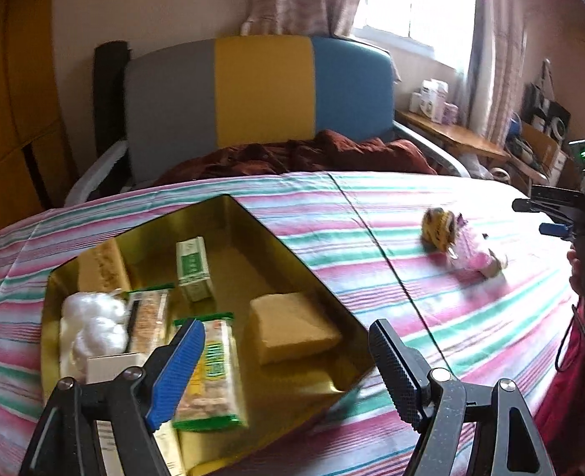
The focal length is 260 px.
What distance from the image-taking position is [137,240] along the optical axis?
0.288 meters

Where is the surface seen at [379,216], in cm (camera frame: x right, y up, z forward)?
(14.5, 3.6, 41.0)

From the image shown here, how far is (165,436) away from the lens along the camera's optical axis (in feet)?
0.411

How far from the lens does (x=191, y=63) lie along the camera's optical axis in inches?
29.72

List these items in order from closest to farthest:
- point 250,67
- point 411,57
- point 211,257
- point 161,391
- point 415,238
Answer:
point 161,391
point 211,257
point 415,238
point 250,67
point 411,57

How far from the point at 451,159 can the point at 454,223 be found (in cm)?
59.7

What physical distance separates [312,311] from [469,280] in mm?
258

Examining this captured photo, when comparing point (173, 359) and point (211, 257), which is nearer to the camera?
point (173, 359)

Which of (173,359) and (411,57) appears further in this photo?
(411,57)

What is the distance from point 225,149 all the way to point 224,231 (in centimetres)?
42.0

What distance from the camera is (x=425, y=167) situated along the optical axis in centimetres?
60.0

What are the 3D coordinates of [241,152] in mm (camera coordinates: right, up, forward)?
(-140, 242, 683)

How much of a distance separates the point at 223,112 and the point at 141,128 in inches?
13.25

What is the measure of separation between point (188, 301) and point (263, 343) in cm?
11.6

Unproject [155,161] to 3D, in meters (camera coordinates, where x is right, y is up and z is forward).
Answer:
(-0.546, 0.313, 0.891)

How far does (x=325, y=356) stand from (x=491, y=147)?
57.48 inches

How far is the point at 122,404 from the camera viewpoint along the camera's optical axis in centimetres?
5.1

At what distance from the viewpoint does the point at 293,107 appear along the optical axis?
35.62 inches

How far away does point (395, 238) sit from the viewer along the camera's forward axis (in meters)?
0.369

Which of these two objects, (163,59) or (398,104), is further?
(398,104)

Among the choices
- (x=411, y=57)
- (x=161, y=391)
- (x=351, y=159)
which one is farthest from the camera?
(x=411, y=57)

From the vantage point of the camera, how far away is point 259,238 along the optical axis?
0.299 m

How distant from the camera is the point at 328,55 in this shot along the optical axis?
0.841 meters
